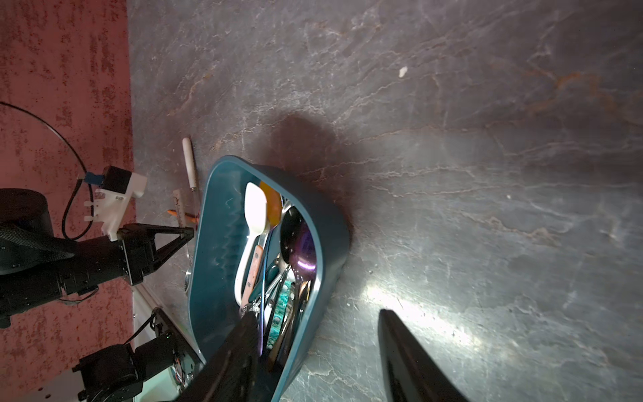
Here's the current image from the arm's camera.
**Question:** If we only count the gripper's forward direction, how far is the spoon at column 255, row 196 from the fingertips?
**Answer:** 0.166 metres.

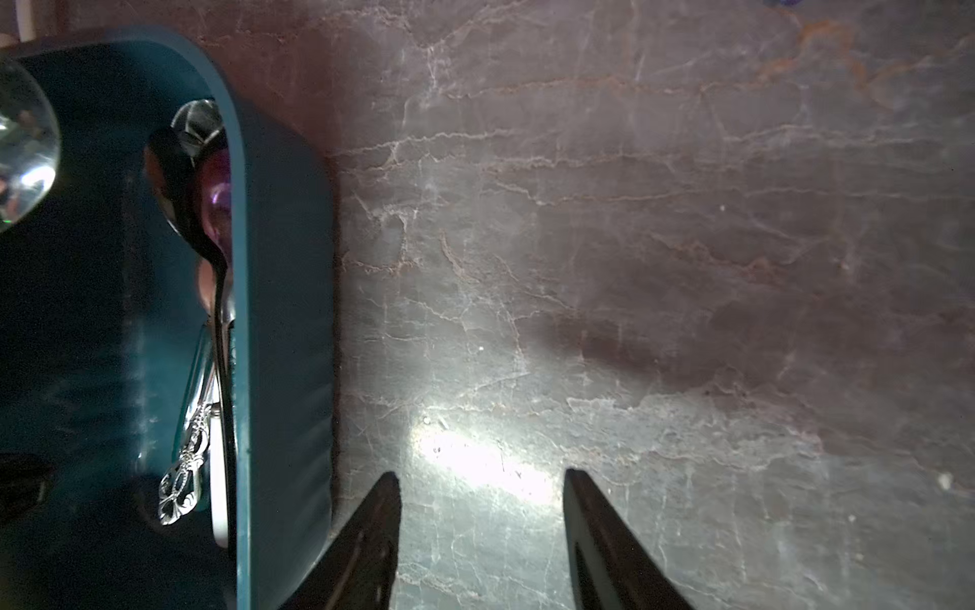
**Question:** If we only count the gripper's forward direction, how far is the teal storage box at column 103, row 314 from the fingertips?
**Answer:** 0.107 metres.

